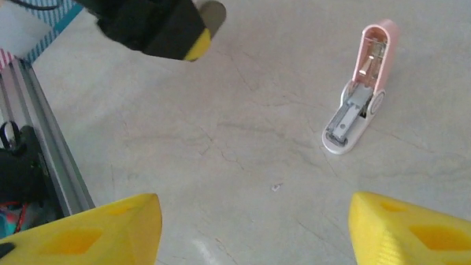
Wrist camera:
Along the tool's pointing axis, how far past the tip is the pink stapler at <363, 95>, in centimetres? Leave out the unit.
16.2
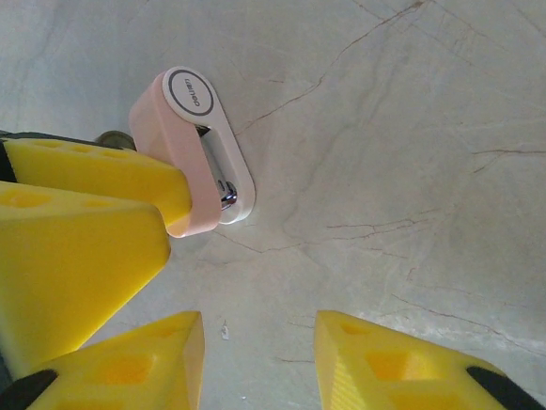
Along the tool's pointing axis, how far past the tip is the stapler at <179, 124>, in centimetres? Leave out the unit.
7.2
